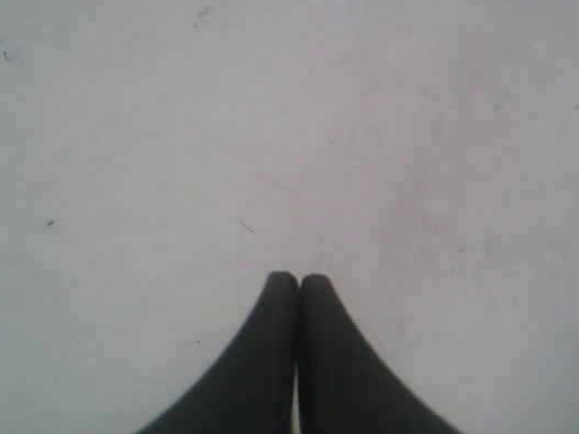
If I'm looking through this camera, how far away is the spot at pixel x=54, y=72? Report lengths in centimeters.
~22cm.

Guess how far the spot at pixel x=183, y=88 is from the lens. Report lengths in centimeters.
~23cm.

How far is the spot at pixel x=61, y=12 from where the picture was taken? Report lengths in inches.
~8in.

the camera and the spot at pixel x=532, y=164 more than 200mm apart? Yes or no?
Yes.

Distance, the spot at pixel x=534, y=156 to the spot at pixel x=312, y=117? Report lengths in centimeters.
~11cm.

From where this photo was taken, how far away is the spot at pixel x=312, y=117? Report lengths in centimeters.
~24cm.

